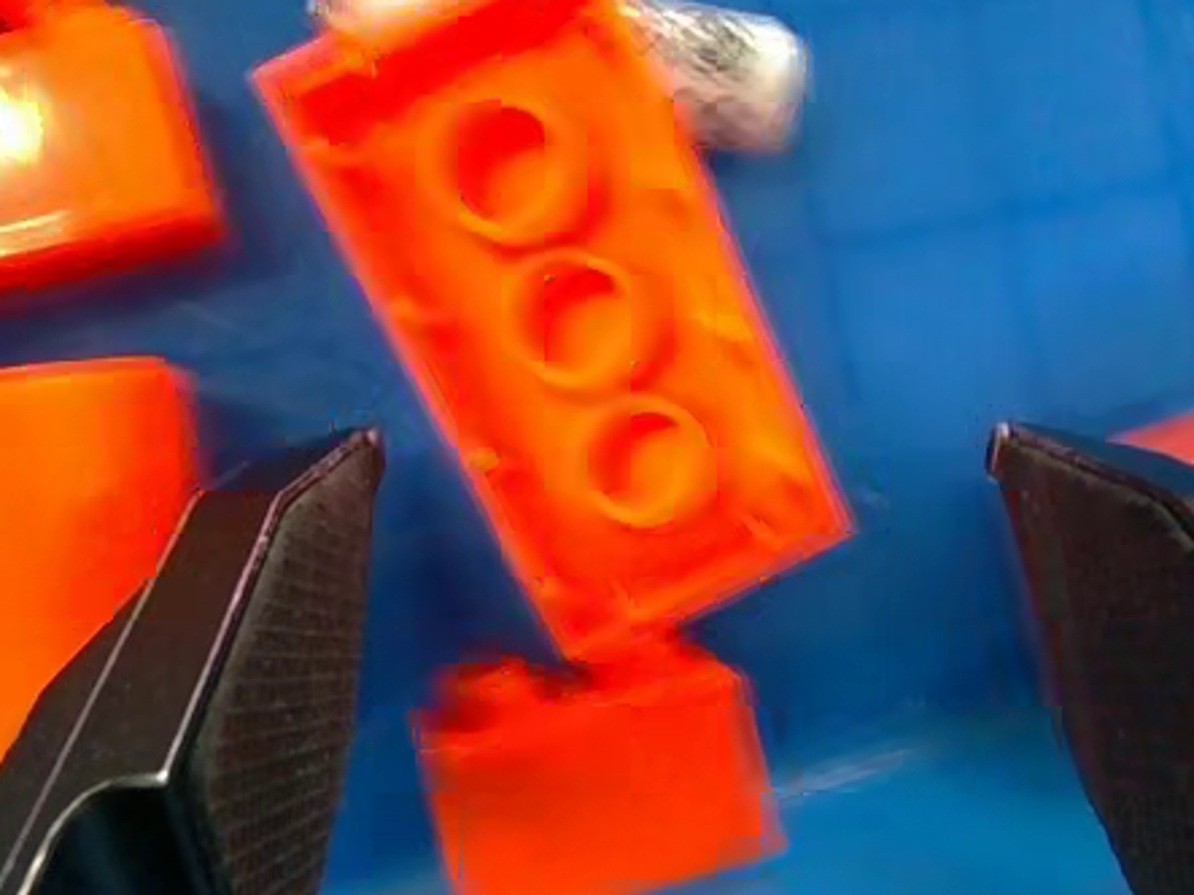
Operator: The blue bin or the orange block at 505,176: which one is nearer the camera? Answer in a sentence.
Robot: Out of the blue bin and the orange block at 505,176, closest to the camera is the orange block.
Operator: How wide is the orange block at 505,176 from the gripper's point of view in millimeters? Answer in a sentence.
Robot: The physical width of the orange block at 505,176 comes out to 32 millimetres.
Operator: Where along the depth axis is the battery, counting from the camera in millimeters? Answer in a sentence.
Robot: The battery has a depth from the camera of 120 millimetres.
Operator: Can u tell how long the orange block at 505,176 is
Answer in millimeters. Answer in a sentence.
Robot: End to end, the orange block at 505,176 spans about 62 millimetres.
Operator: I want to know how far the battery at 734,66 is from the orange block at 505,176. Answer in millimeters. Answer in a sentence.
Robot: Measured point to point, the battery at 734,66 and the orange block at 505,176 are 34 millimetres apart.
